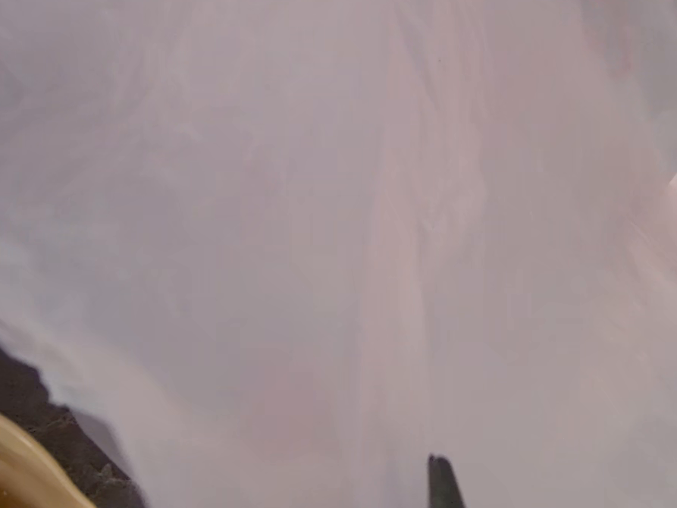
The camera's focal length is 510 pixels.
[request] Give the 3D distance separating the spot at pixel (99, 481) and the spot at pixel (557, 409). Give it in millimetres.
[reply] 244 millimeters
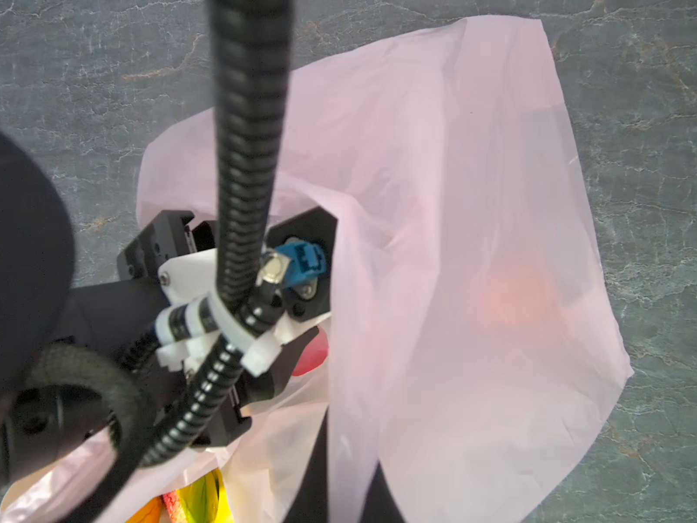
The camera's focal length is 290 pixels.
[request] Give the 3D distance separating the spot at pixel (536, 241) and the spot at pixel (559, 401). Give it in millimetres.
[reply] 141 millimeters
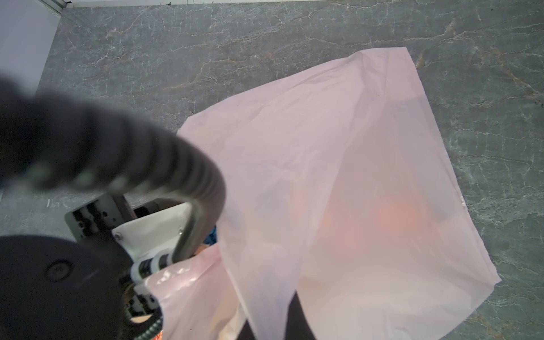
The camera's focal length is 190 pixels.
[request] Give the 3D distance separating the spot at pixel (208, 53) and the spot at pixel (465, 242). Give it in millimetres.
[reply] 517 millimeters
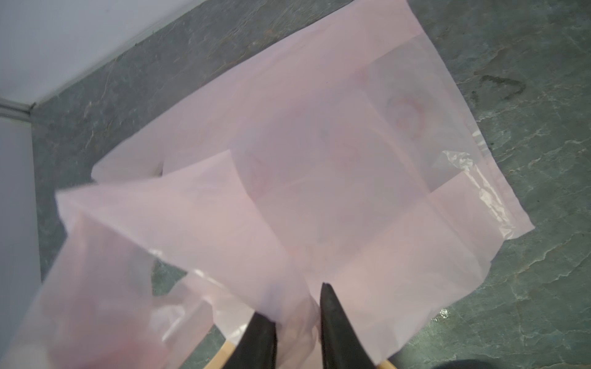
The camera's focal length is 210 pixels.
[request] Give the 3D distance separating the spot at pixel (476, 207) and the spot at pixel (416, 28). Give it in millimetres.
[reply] 209 millimeters
